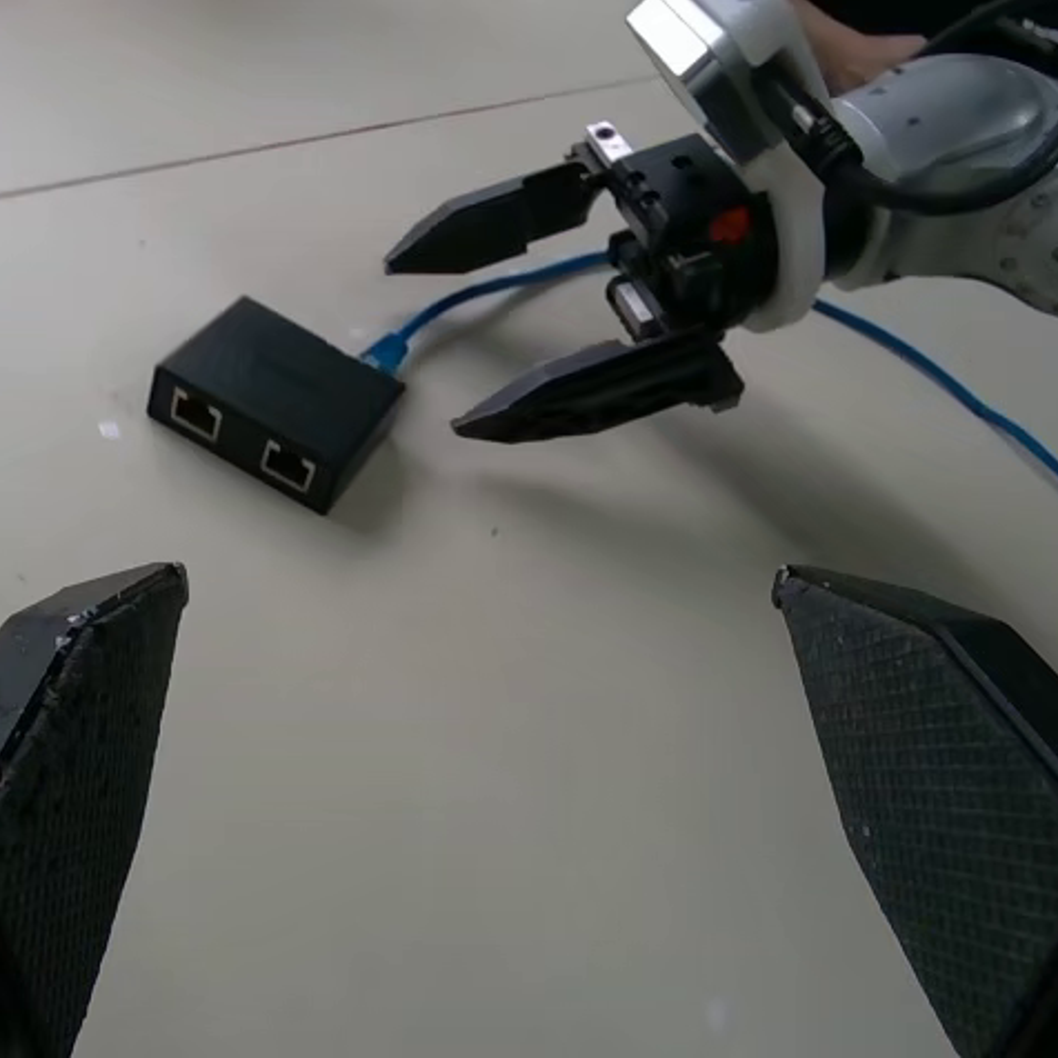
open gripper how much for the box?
About 55 mm.
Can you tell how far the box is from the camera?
About 223 mm.
